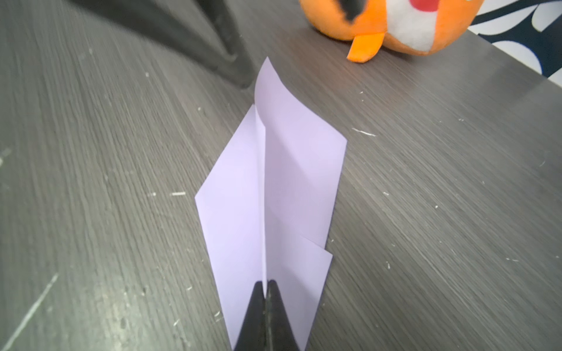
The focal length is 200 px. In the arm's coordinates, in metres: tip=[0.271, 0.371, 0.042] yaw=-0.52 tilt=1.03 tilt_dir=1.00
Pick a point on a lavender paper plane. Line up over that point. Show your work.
Lavender paper plane: at (282, 250)
Where the gripper would land: (262, 293)
Offset right in the picture ≈ 0.012 m
Offset up in the picture ≈ 0.024 m
Picture right, in the arm's axes = (cos(yaw), sin(yaw)) = (cos(-0.52), sin(-0.52)) = (0.868, -0.497)
Picture up, in the arm's axes = (-sin(yaw), cos(yaw)) = (0.497, 0.868)
Move = offset right × picture right + offset up × picture up = 0.012 × (0.868, -0.497) + 0.024 × (0.497, 0.868) = (0.022, 0.015) m
Target = tip + move = (0.271, 0.371) + (0.022, 0.015) = (0.293, 0.386) m
Length of the move = √(0.022² + 0.015²) = 0.027 m
Lined up before the move (within 0.02 m)? 0.027 ≥ 0.02, so no
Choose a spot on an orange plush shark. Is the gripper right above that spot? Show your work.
Orange plush shark: at (414, 27)
Where the gripper would land: (262, 293)
Offset right in the picture ≈ 0.163 m
Offset up in the picture ≈ 0.241 m
Picture right, in the arm's axes = (cos(yaw), sin(yaw)) = (cos(-0.52), sin(-0.52)) = (0.868, -0.497)
Picture up, in the arm's axes = (-sin(yaw), cos(yaw)) = (0.497, 0.868)
Move = offset right × picture right + offset up × picture up = 0.163 × (0.868, -0.497) + 0.241 × (0.497, 0.868) = (0.261, 0.128) m
Target = tip + move = (0.271, 0.371) + (0.261, 0.128) = (0.532, 0.499) m
Length of the move = √(0.261² + 0.128²) = 0.291 m
Lined up (within 0.02 m)? 0.291 ≥ 0.02, so no
